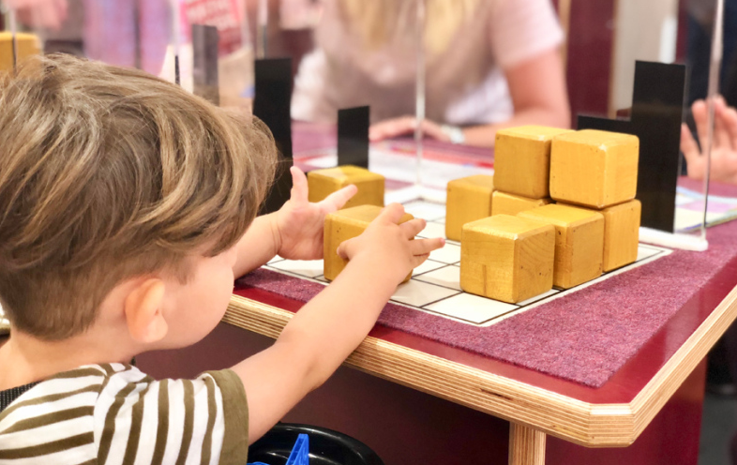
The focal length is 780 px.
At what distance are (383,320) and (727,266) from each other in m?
0.44

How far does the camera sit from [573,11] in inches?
43.5

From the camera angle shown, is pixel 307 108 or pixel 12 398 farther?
pixel 307 108

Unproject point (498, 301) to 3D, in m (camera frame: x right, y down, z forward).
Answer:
(0.13, 0.07, 0.79)

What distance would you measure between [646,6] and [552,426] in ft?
2.20

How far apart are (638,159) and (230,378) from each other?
0.55 meters

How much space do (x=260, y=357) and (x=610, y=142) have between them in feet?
1.44

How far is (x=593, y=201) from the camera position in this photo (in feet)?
2.75

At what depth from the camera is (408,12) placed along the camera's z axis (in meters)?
1.29

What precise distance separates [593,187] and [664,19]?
33cm

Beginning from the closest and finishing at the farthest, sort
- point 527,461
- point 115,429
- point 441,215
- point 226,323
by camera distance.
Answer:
point 115,429 → point 527,461 → point 226,323 → point 441,215

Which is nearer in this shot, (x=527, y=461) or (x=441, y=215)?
(x=527, y=461)

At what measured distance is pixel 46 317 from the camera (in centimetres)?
59

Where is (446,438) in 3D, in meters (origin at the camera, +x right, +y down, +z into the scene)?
(0.08, 0.21, 0.79)

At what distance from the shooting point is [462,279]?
82 centimetres

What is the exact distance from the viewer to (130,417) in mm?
560

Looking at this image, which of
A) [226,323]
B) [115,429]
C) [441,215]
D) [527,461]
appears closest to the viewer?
[115,429]

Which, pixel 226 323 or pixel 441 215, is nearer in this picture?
pixel 226 323

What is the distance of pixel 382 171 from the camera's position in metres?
1.33

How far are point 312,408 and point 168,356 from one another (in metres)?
0.27

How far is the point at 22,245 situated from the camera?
0.56m

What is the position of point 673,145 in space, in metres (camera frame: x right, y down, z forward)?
(0.37, -0.11, 0.95)

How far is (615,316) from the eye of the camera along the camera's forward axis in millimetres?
748
